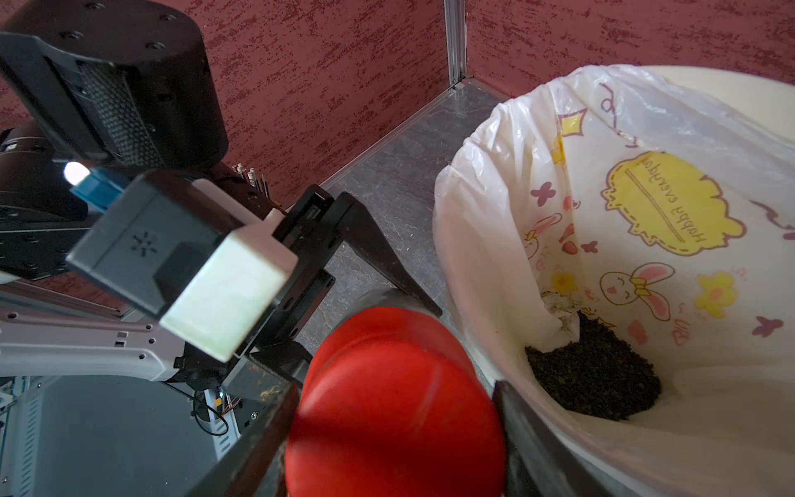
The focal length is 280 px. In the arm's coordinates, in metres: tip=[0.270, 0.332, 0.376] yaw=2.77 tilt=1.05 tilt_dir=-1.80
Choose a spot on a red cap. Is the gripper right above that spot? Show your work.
Red cap: pixel (396, 387)
Where the gripper would land: (394, 402)
Offset right in the picture ~ 0.007 m
Offset up in the picture ~ 0.002 m
Picture right, in the arm's axes = (cos(yaw), sin(yaw)) = (cos(2.77), sin(2.77)) = (-0.932, 0.363)
Picture up, in the arm's axes = (-sin(yaw), cos(yaw)) = (-0.363, -0.932)
Move = offset right * picture right + offset up * picture up = 0.007 * (-0.932, 0.363) + 0.002 * (-0.363, -0.932) = (-0.007, 0.001) m
Target = tip + move = (0.270, 0.332) + (-0.007, 0.001) = (0.263, 0.333) m
Distance to move = sqrt((-0.007)**2 + 0.001**2) = 0.007 m
Lined up (within 0.02 m)? 0.007 < 0.02, so yes
